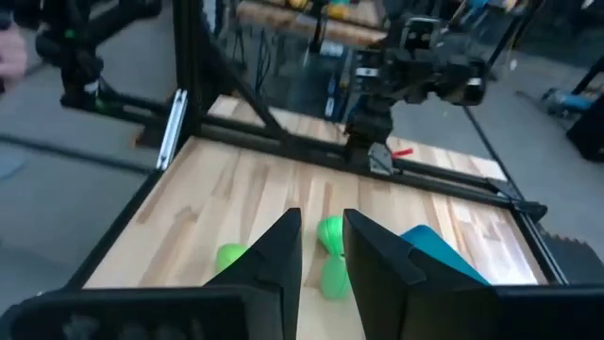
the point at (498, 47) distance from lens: 4286mm
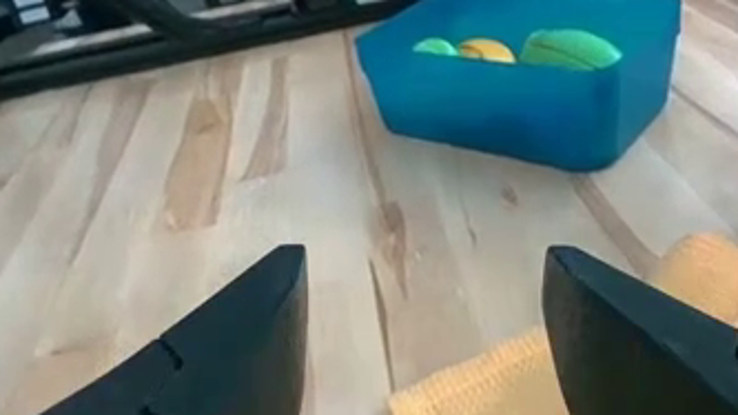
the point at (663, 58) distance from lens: 427mm
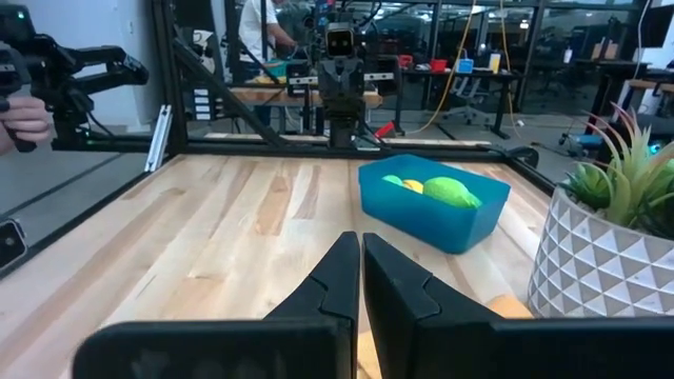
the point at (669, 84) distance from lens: 2946mm
